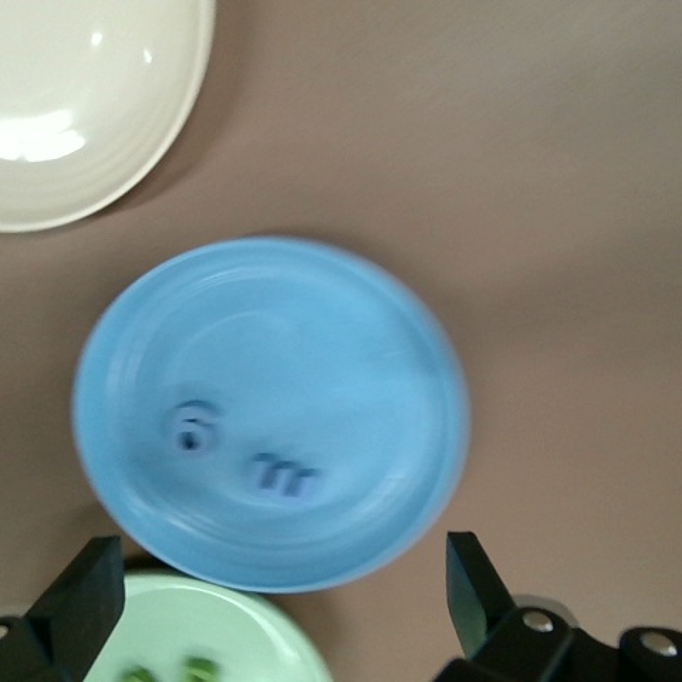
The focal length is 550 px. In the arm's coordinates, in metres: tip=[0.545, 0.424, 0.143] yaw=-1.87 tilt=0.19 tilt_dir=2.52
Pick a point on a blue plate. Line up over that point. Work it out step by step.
Blue plate: at (272, 405)
Where the gripper would land: (314, 378)
Error right in the image ~ -0.023 m
Error up in the image ~ -0.016 m
Image right, in the arm's axes = (cos(yaw), sin(yaw)) = (cos(-1.87), sin(-1.87)) = (-0.295, -0.956)
Image up, in the arm's axes = (-sin(yaw), cos(yaw)) = (0.956, -0.295)
Move = error right * image right + error up * image up = -0.023 * (-0.295, -0.956) + (-0.016) * (0.956, -0.295) = (-0.009, 0.027) m
Target = tip + move = (0.545, 0.424) + (-0.009, 0.027) = (0.536, 0.451) m
Length of the move = sqrt((-0.009)**2 + 0.027**2) = 0.028 m
Lined up before moving (within 0.02 m)? 0.028 >= 0.02, so no
